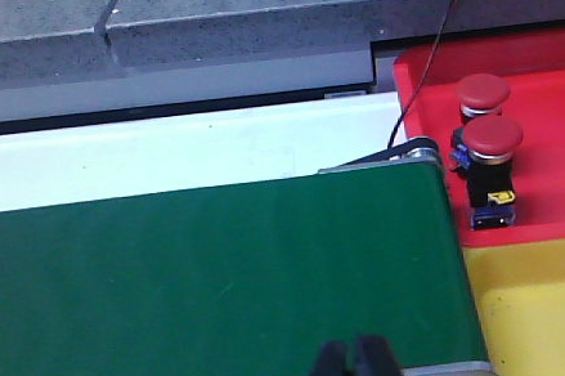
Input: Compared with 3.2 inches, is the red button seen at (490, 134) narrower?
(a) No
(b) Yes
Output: b
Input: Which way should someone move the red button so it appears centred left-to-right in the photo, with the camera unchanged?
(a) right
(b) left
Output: b
